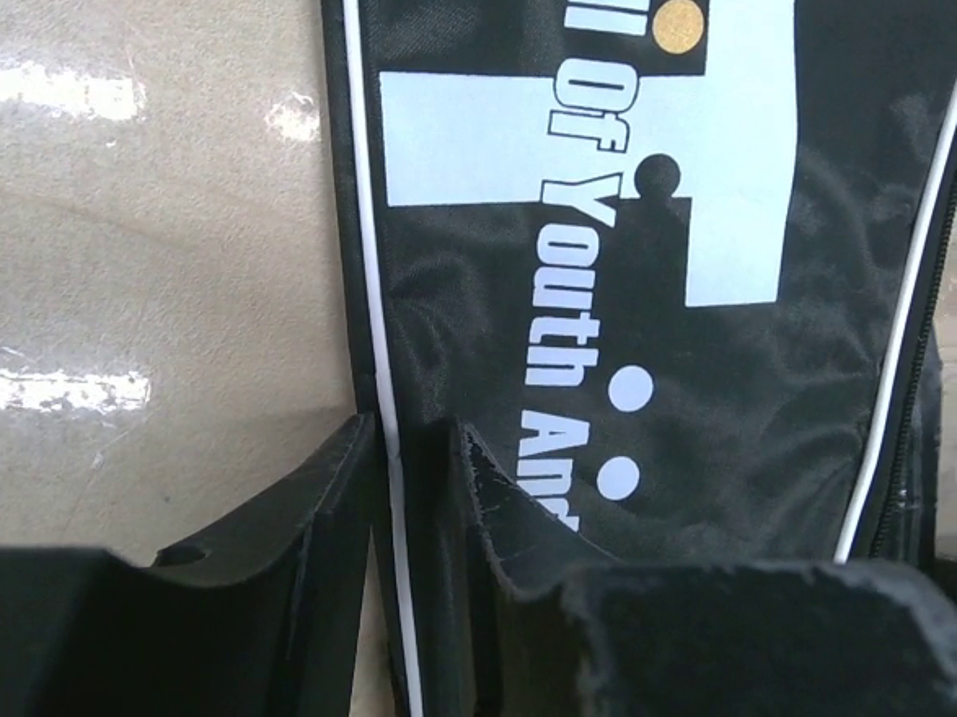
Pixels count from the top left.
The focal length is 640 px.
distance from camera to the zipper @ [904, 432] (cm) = 18
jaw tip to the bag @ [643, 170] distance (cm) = 8
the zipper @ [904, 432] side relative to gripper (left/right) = right
